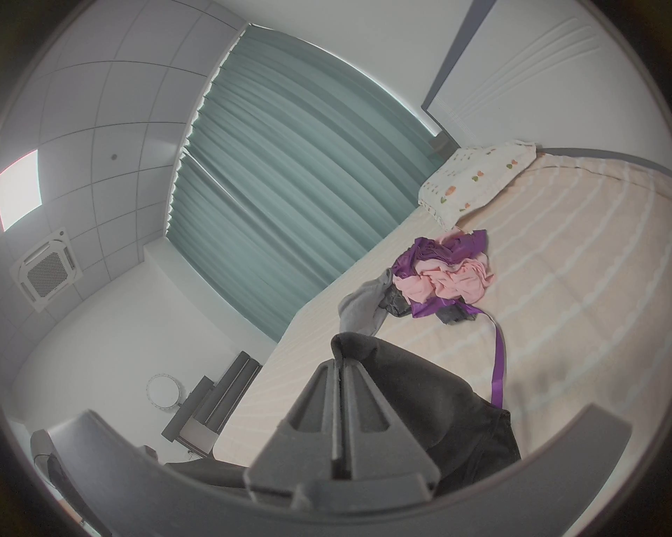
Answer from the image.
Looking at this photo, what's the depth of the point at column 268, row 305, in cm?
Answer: 247 centimeters
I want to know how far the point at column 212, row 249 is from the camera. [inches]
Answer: 89 inches
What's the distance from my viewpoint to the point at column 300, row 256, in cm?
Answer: 195 centimeters
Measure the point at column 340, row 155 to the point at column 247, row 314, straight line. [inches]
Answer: 102 inches
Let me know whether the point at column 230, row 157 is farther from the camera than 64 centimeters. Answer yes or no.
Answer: yes
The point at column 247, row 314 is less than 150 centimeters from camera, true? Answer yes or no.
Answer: no
